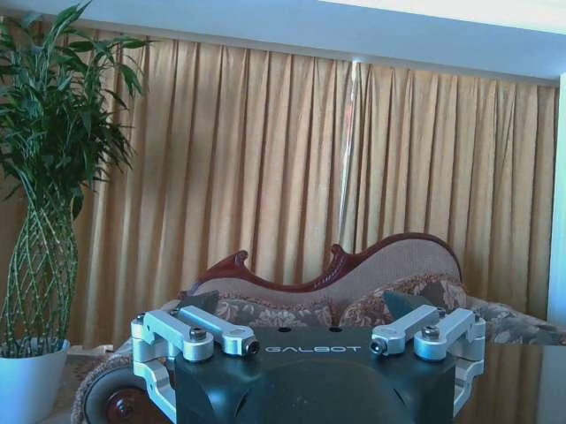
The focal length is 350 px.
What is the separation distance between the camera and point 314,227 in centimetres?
262.1

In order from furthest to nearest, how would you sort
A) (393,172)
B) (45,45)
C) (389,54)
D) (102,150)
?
(393,172) → (389,54) → (102,150) → (45,45)

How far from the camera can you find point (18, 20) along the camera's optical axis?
233.9 centimetres

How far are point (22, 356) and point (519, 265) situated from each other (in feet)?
11.17

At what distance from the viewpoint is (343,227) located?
8.696 ft

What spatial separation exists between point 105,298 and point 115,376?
5.140 ft

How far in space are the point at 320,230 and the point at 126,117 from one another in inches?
64.54

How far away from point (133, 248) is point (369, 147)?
6.285 ft

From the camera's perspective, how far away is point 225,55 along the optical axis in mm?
2585

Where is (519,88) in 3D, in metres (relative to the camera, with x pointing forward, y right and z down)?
(2.860, 1.950, -1.061)

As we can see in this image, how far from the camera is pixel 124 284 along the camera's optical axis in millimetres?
2481

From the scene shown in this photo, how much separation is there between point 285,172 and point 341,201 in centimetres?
48.3

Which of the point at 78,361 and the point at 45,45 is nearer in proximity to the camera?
the point at 45,45

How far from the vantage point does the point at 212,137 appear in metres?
2.58

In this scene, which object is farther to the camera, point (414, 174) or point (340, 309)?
point (414, 174)

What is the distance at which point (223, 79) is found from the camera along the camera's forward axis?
8.471 ft

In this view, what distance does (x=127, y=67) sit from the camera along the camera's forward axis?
2.04 m

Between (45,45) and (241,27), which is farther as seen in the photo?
(241,27)

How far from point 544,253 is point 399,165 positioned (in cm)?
137.6

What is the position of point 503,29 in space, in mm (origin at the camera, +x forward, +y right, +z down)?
(1957, 1244, -1061)

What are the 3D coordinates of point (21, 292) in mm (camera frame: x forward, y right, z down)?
(1722, -1305, 380)

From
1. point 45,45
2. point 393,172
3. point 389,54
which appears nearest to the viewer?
point 45,45

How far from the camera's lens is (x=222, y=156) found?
8.478 ft
